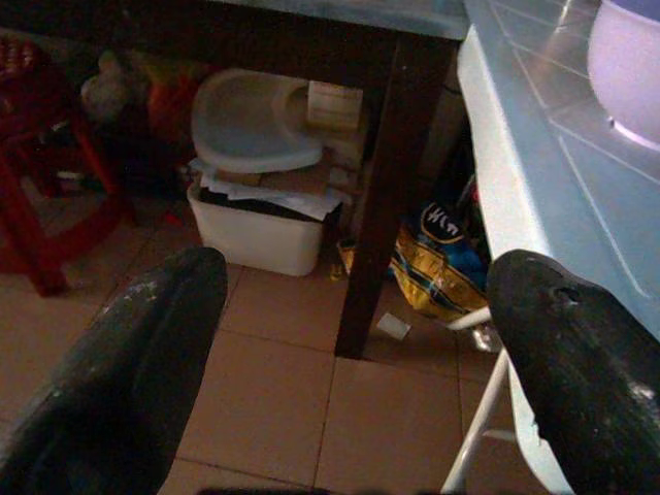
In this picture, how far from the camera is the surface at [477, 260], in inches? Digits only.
35.0

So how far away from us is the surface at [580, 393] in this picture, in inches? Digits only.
2.7

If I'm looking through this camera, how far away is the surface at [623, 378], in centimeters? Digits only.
6.1

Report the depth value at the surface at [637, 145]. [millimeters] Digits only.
268

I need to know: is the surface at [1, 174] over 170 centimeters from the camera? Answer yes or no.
no

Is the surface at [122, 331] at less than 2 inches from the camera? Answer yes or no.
no

